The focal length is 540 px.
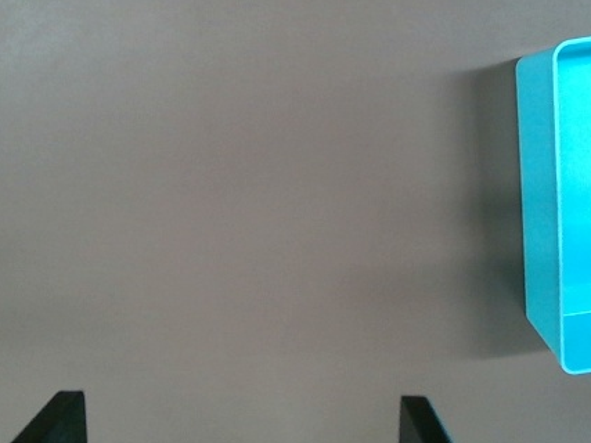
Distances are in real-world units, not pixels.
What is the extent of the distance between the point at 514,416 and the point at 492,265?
0.20 m

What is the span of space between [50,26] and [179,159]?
18.8cm

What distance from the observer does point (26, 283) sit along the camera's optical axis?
60.4 cm

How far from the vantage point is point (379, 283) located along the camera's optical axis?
616mm

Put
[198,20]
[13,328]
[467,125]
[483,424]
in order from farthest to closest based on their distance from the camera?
[483,424] > [13,328] > [467,125] > [198,20]

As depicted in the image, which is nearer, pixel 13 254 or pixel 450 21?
pixel 450 21

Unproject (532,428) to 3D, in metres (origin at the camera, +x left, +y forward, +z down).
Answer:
(-0.292, 0.668, 0.255)

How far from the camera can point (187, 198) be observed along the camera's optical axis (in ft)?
1.92

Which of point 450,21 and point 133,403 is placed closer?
point 450,21

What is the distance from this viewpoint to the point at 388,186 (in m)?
0.59

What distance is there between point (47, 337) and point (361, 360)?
370 mm

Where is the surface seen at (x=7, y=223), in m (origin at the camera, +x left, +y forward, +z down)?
(0.321, 0.586, 0.002)

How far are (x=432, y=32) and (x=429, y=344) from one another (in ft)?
1.15

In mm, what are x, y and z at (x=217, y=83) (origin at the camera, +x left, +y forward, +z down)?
(81, 557, -145)

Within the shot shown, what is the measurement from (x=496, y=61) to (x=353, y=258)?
25.9 cm

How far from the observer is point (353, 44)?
21.72 inches

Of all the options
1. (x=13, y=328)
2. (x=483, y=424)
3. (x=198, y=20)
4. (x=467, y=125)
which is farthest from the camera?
(x=483, y=424)

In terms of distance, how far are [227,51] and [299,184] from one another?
159mm

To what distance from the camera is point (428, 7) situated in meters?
0.55

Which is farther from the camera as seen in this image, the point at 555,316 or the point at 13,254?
the point at 13,254

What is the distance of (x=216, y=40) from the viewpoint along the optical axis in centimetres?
54.6

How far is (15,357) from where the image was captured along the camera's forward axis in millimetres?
626

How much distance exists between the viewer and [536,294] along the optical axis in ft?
1.94
